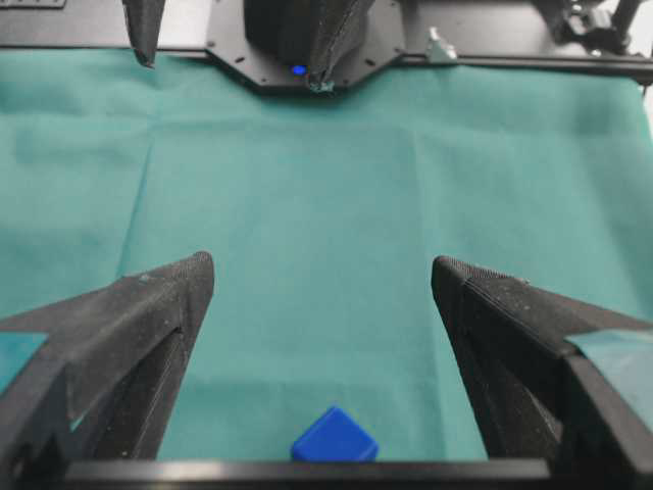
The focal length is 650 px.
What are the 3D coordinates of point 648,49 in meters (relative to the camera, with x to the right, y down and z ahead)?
(0.346, -0.200, 0.670)

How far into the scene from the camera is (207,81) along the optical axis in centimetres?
61.3

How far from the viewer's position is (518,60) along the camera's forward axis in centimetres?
63.9

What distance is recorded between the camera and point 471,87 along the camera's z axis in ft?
2.026

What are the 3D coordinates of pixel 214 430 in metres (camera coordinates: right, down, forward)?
(-0.064, 0.120, 0.413)

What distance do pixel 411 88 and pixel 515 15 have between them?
18.3cm

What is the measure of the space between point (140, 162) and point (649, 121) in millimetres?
466

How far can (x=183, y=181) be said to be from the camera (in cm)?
53.9

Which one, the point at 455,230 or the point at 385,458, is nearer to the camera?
the point at 385,458

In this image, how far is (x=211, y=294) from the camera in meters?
0.166

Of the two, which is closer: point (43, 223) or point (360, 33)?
point (43, 223)

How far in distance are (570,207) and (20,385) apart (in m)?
0.516

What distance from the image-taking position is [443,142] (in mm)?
576

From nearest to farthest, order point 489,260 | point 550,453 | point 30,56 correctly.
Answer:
point 550,453 < point 489,260 < point 30,56

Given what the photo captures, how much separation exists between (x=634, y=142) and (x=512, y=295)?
534mm

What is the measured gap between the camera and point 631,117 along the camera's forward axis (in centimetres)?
60.3

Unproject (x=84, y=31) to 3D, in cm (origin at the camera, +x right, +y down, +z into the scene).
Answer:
(-23.7, -21.6, 66.4)

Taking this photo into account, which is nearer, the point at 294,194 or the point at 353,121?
the point at 294,194

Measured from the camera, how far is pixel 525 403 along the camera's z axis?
5.15 inches

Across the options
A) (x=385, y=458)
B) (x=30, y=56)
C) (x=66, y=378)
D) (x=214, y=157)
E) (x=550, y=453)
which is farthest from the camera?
(x=30, y=56)

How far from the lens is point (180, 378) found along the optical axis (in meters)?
0.141

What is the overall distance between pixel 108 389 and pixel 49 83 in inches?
22.47

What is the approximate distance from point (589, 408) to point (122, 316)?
2.91 inches
